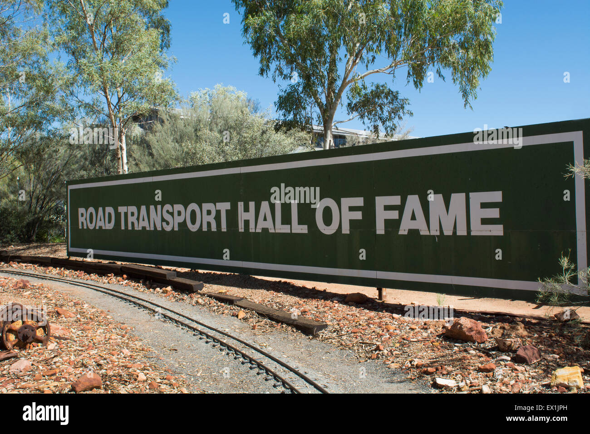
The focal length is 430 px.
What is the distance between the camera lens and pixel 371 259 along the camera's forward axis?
902 centimetres

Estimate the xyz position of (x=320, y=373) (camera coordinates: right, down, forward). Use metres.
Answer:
(0.31, 1.96, 5.35)

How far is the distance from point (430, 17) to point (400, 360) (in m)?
21.3

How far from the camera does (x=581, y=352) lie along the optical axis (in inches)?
215

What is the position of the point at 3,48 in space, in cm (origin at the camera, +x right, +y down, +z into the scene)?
(-1717, -990, 2519)

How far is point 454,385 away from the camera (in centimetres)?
478

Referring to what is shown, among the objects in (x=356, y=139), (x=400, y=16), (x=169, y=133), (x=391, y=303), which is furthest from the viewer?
(x=356, y=139)

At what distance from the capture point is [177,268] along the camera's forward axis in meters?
15.8

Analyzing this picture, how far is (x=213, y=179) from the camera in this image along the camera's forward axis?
1213cm

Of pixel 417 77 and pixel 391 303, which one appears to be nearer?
pixel 391 303

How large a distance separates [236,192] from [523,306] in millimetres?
7637

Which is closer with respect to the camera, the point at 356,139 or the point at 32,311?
the point at 32,311

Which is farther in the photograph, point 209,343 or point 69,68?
point 69,68

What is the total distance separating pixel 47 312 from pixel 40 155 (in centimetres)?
2188

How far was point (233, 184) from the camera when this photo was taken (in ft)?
38.3

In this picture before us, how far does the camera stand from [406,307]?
27.0 ft

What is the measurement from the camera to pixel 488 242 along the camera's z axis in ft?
25.1

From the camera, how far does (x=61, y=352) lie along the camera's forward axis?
562cm

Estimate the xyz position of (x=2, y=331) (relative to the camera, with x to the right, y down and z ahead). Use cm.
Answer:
(-368, 144, 539)

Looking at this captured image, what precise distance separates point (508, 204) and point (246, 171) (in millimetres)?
6461

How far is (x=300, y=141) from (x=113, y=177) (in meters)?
14.3

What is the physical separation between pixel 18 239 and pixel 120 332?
23135mm
